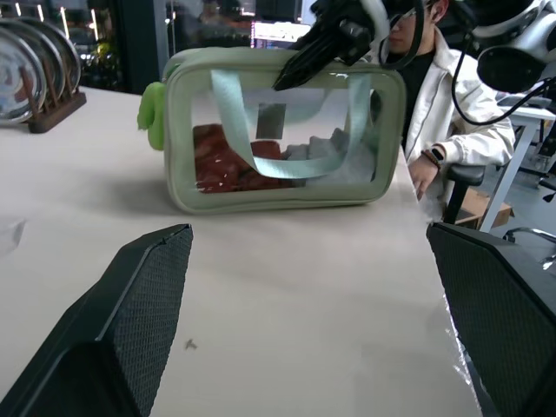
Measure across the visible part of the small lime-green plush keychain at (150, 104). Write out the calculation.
Actual size ≈ 6.2 cm
Endpoints: (149, 144), (151, 83)
Size in the image = √((151 - 149)² + (144 - 83)²) = 61 px
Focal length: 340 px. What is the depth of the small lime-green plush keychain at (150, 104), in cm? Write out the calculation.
Depth = focal length · actual size / size in the image = 340 · 6.2 / 61 = 34.6 cm
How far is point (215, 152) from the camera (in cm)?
33.9
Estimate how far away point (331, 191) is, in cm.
38.5
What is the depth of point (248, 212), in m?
0.379
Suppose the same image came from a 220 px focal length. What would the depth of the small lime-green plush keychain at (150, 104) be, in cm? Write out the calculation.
Depth = focal length · actual size / size in the image = 220 · 6.2 / 61 = 22.4 cm
